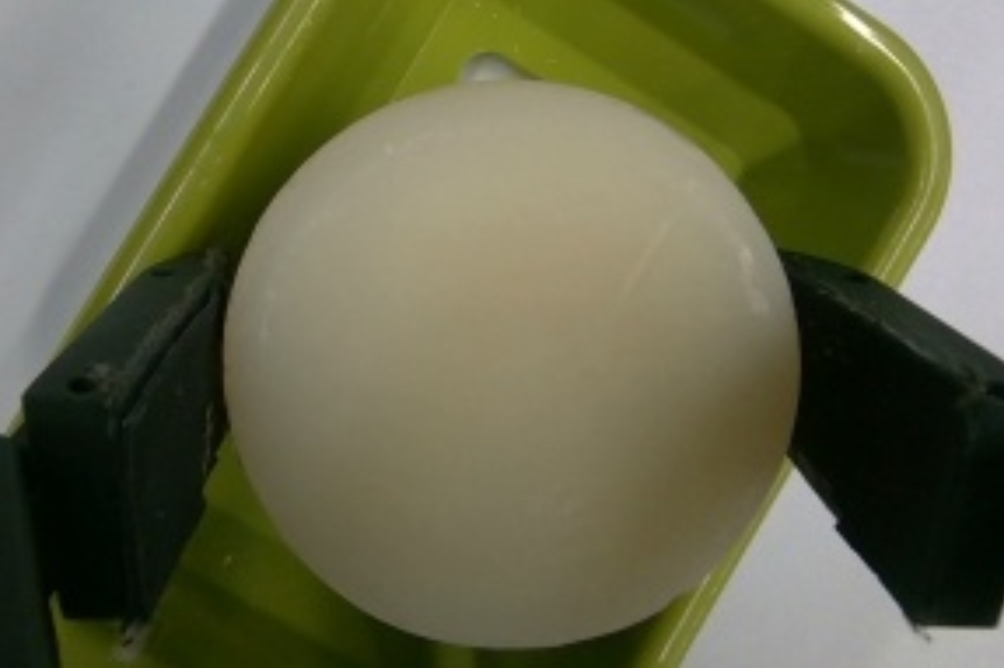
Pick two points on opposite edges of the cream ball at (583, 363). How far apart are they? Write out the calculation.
Actual size ~ 6.0 cm
Edges: (225, 363), (795, 363)
Apparent size = 795 - 225 = 570 px
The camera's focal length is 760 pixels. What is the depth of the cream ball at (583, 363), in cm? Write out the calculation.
Depth = focal length * actual size / apparent size = 760 * 6.0 / 570 = 8.0 cm
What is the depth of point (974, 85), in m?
0.143
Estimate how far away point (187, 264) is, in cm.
8.9
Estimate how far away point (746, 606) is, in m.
0.140
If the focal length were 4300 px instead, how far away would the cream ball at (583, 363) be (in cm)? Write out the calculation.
Depth = focal length * actual size / apparent size = 4300 * 6.0 / 570 = 45.3 cm
